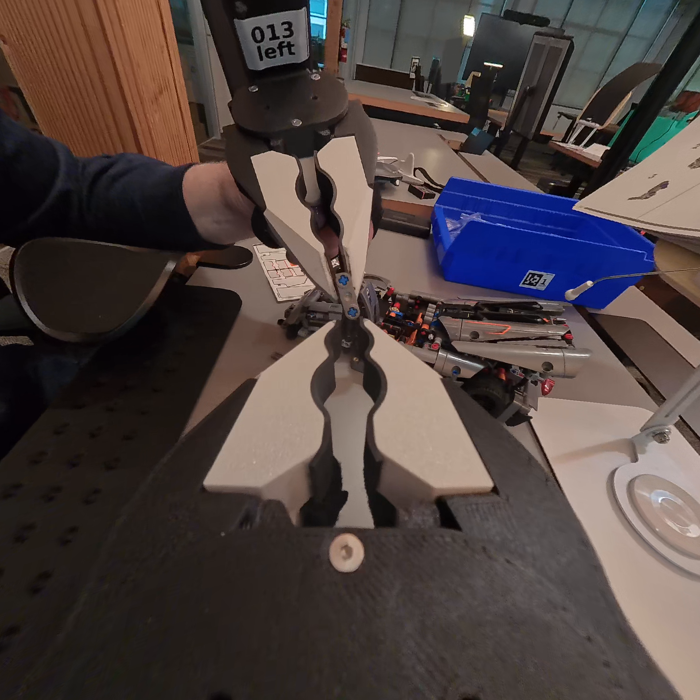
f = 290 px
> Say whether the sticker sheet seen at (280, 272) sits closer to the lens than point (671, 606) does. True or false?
false
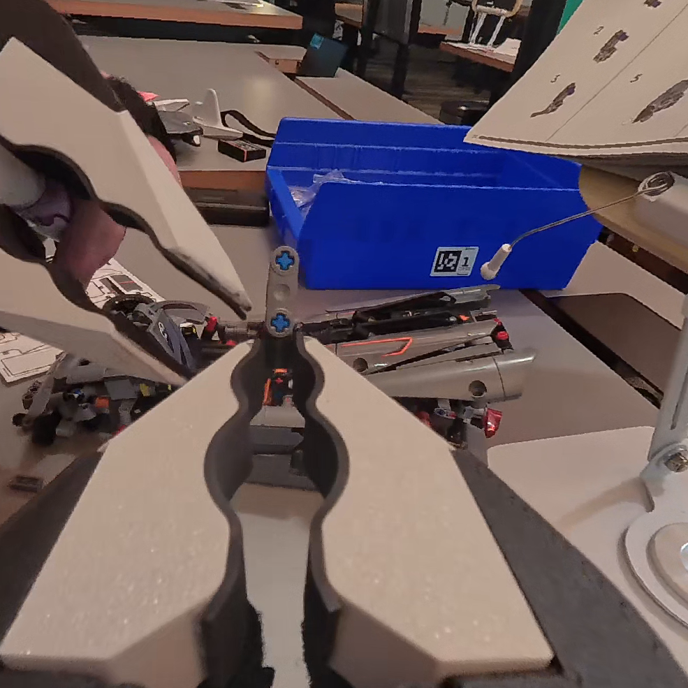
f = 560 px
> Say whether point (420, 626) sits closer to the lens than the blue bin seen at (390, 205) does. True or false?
true
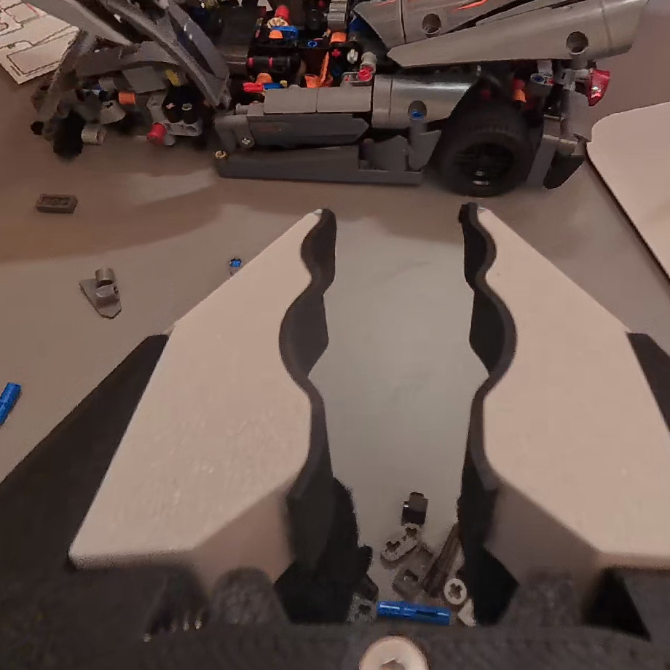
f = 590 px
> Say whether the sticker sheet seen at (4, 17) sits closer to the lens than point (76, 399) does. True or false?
false
